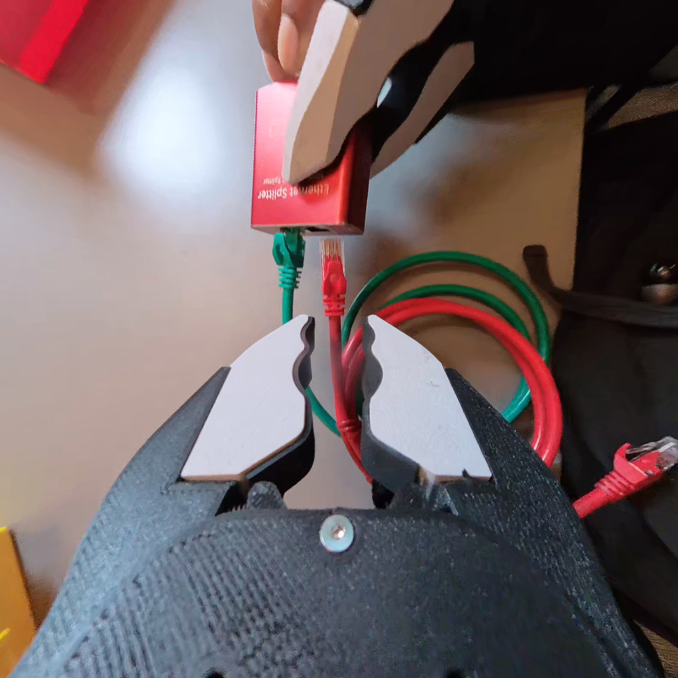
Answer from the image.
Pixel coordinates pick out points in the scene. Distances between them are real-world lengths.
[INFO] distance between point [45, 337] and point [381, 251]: 10 inches
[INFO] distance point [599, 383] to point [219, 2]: 14 inches
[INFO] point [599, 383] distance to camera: 6 inches
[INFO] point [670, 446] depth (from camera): 5 inches
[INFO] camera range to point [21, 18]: 7 inches
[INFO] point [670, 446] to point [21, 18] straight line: 17 inches
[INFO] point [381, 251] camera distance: 7 inches
